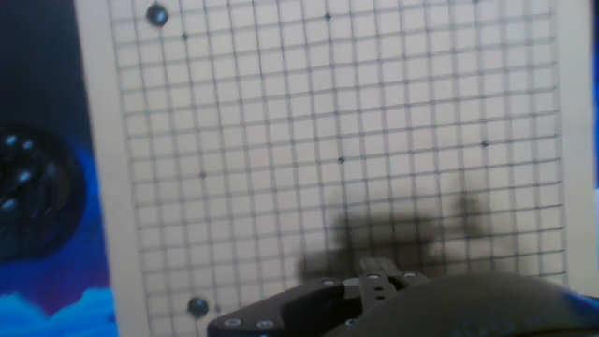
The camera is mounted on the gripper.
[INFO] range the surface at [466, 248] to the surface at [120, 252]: 35.3 cm
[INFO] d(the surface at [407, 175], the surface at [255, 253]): 17.4 cm
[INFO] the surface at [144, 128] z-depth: 42.9 cm
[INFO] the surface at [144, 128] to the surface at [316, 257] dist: 21.8 cm
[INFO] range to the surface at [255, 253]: 43.4 cm
